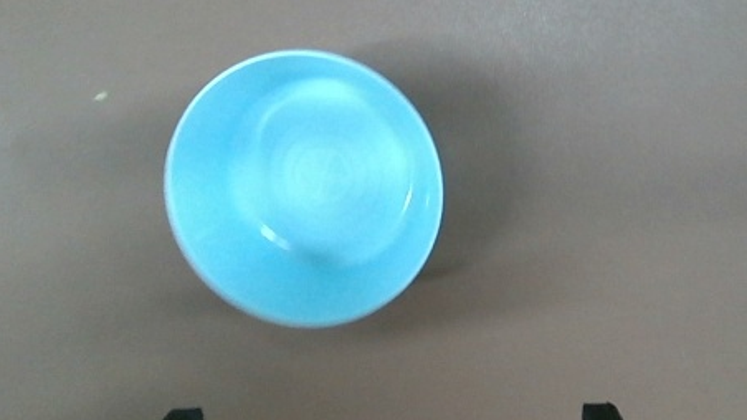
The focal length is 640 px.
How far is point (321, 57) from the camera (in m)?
0.280
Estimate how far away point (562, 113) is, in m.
0.306
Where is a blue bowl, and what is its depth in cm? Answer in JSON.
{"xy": [306, 184], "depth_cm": 31.7}
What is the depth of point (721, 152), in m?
0.307
